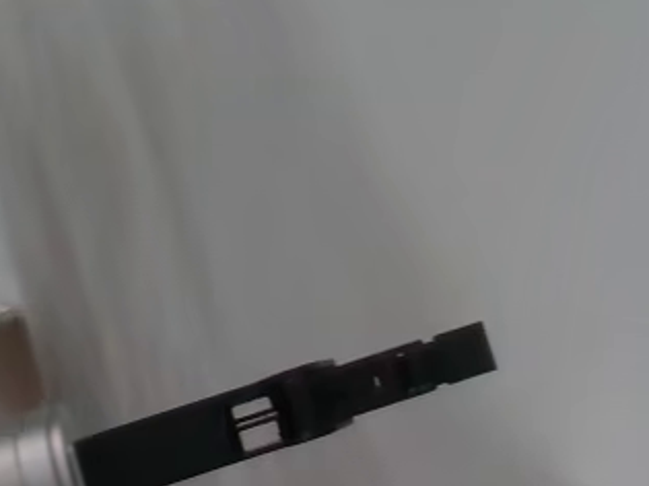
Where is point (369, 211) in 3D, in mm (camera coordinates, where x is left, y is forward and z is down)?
(-34, 943, -24)

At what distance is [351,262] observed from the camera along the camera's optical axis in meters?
0.987

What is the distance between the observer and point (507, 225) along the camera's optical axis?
0.806 metres

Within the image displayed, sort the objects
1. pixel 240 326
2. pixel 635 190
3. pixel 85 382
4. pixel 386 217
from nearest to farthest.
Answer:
pixel 635 190 < pixel 386 217 < pixel 240 326 < pixel 85 382

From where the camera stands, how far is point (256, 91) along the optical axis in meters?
1.048

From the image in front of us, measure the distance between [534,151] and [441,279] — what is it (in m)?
0.153

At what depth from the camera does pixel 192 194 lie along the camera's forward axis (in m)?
1.203

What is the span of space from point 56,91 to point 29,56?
0.076 metres

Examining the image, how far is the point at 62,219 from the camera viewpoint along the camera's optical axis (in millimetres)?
1541

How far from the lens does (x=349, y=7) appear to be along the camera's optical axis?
89.6 cm

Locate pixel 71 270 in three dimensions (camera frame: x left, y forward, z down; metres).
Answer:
(0.313, 1.559, 0.035)

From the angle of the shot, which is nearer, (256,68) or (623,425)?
(623,425)

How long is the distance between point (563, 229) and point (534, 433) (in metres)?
0.159

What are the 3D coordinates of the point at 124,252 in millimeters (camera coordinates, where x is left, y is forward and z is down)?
(222, 1395, 10)

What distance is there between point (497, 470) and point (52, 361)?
0.974 meters

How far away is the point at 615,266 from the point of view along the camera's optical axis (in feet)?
2.395

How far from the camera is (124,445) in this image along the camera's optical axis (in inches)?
17.95

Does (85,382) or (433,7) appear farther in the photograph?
(85,382)

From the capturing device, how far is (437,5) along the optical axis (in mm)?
809

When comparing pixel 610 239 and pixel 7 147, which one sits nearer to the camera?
pixel 610 239

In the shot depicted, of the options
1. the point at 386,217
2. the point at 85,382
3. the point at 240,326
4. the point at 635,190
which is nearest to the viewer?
the point at 635,190

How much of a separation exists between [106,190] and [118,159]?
0.069 m

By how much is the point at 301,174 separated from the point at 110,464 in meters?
0.575
